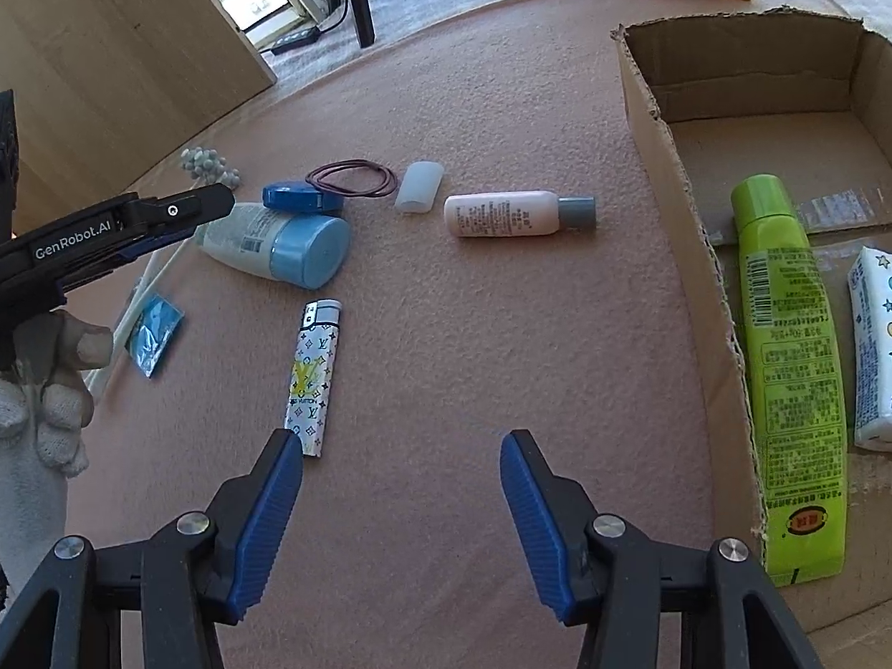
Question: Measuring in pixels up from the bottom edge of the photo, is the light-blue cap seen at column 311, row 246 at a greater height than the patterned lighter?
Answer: yes

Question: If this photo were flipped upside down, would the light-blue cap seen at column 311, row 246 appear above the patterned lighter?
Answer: no

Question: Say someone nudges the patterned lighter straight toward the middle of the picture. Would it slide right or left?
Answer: right

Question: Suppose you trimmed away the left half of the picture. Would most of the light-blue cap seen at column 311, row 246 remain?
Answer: no

